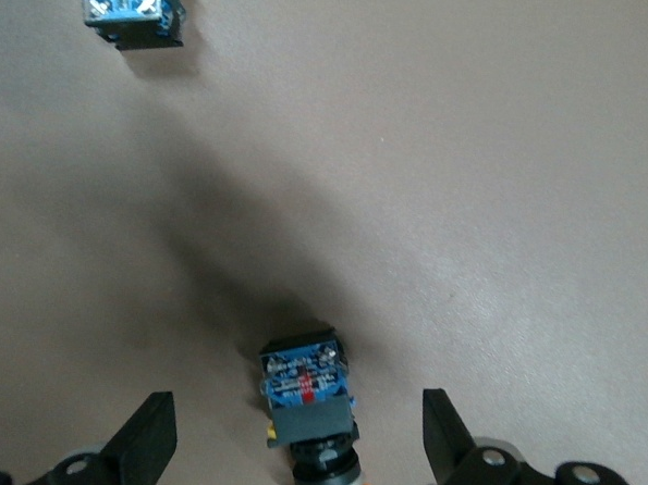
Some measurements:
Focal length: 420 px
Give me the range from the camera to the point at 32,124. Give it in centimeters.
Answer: 20.2
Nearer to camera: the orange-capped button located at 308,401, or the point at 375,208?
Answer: orange-capped button located at 308,401
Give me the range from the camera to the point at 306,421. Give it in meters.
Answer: 0.171
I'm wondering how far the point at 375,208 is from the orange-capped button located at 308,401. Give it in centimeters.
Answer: 9.2
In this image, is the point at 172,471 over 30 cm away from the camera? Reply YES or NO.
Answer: NO
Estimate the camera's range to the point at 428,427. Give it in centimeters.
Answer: 14.0
